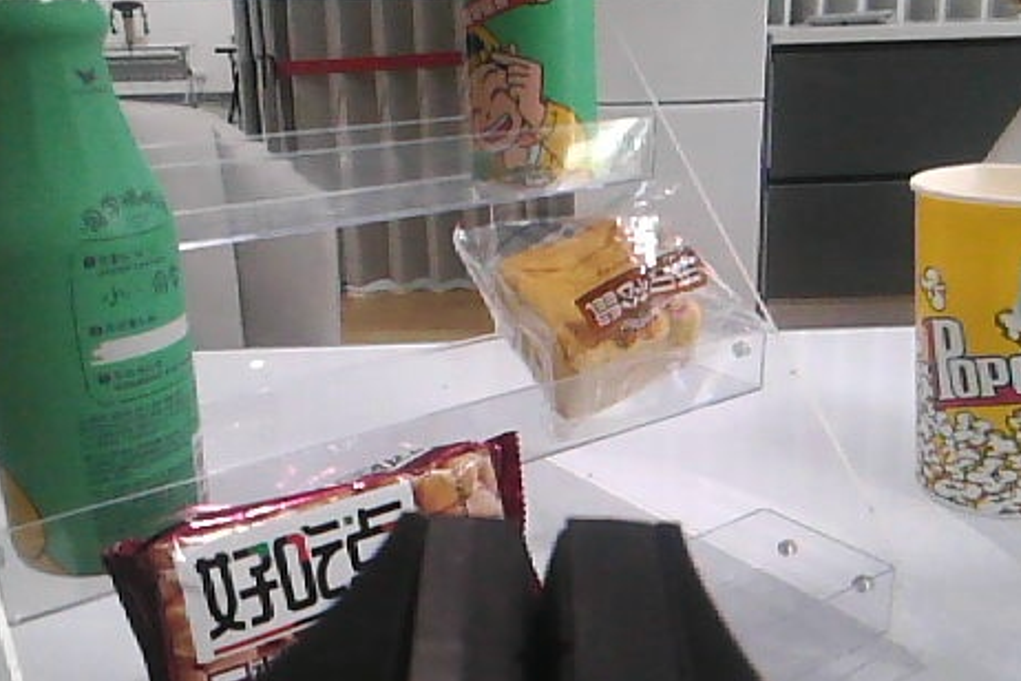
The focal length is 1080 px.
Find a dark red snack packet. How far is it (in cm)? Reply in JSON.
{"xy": [217, 591], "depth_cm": 32.7}
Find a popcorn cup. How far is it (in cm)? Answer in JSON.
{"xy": [993, 381], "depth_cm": 57.6}
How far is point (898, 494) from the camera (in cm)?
63.4
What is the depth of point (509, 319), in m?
0.491
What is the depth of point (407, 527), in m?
0.111
